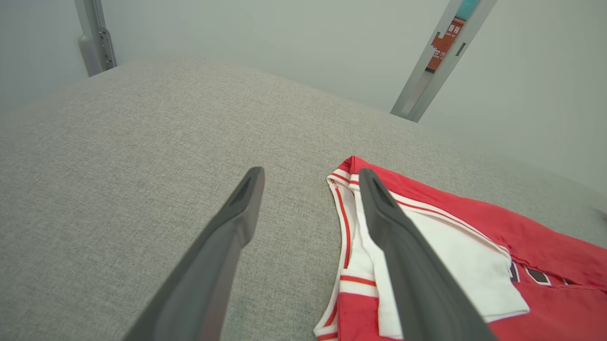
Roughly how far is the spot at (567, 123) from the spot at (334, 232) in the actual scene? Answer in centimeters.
Around 92.3 centimeters.
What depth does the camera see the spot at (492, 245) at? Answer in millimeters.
Its depth is about 226 millimeters.
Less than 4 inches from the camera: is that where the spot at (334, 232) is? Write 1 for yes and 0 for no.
0
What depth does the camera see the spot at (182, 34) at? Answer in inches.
27.5 inches from the camera.
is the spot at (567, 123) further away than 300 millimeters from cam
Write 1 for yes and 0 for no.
1
